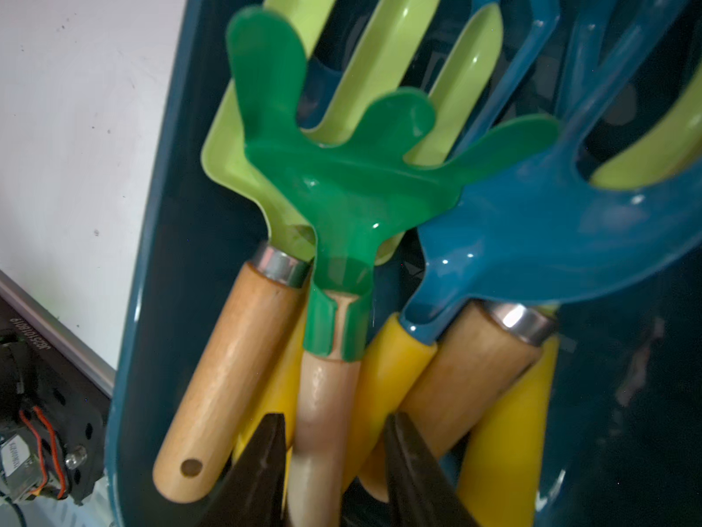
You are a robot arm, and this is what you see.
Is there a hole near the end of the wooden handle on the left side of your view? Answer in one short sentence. Yes, that wooden handle has a hole near its end.
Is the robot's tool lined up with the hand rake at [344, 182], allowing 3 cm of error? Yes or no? no
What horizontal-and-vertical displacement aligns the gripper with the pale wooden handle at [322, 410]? 0.6 cm left, 1.9 cm up
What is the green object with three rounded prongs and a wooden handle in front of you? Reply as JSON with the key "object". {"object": "hand rake"}
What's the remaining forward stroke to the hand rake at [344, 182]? 2.4 cm
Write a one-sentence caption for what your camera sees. Colourful garden hand tools lie piled in a dark blue container beneath a black gripper.
